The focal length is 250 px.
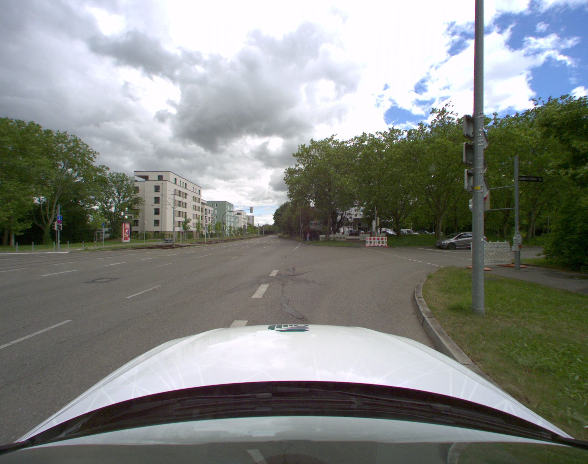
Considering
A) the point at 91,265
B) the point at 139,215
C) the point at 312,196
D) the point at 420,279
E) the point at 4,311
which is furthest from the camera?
the point at 139,215

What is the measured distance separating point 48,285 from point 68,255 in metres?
16.3

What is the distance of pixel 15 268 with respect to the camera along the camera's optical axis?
11994 mm

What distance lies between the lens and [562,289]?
6355 mm

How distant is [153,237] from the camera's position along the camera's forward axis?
56.4 m

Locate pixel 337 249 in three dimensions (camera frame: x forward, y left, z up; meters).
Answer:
(22.99, -3.98, -1.56)

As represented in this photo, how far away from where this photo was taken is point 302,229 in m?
46.0

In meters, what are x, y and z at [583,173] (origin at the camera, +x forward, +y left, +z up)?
(10.17, -11.36, 2.27)

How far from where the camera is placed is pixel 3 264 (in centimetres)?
1403

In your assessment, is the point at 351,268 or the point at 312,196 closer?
the point at 351,268

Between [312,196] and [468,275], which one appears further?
[312,196]

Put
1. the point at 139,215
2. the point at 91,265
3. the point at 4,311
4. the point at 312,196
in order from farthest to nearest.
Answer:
the point at 139,215 → the point at 312,196 → the point at 91,265 → the point at 4,311

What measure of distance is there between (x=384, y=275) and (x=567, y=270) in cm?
710

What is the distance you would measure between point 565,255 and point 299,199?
83.1 ft

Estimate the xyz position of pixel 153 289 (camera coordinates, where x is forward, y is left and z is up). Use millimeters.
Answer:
(6819, 3952, -1577)

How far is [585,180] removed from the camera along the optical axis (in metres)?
10.6

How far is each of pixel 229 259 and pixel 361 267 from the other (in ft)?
25.1

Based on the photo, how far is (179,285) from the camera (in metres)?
7.31

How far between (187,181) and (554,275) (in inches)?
3127

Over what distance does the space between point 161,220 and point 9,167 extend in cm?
3236

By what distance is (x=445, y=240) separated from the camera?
76.2 ft

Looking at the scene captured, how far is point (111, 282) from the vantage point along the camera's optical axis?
780cm

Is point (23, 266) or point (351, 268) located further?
point (23, 266)
